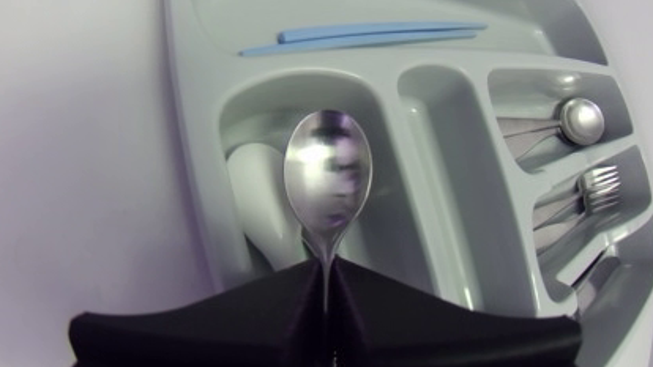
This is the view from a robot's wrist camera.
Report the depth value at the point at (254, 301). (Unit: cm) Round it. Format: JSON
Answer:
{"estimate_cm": 6}
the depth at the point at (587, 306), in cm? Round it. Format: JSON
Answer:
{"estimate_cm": 22}
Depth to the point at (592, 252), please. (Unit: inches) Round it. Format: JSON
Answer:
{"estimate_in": 8}
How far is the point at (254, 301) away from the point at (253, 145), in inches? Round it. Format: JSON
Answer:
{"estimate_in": 3}
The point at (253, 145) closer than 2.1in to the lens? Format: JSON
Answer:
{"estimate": false}
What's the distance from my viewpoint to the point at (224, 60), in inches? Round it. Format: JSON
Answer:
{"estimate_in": 4}
